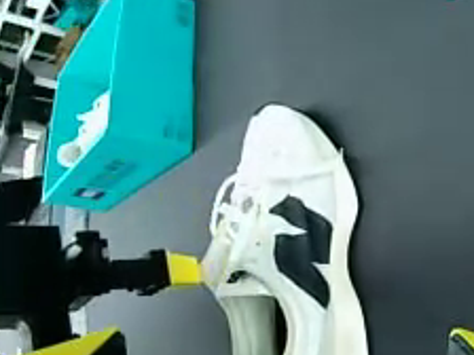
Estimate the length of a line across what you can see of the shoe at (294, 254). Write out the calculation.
Real size ≈ 12.9 cm
Opposite edges: (203, 261), (349, 250)
Size in pixels = √((349 - 203)² + (261 - 250)²) = 146 px
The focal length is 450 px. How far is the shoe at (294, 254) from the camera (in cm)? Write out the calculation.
Distance = focal length · real size / size in pixels = 450 · 12.9 / 146 = 39.8 cm
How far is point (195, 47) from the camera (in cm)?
70.0
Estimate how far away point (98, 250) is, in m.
0.27
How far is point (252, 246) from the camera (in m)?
0.35
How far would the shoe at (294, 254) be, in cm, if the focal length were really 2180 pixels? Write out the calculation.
Distance = focal length · real size / size in pixels = 2180 · 12.9 / 146 = 192.6 cm
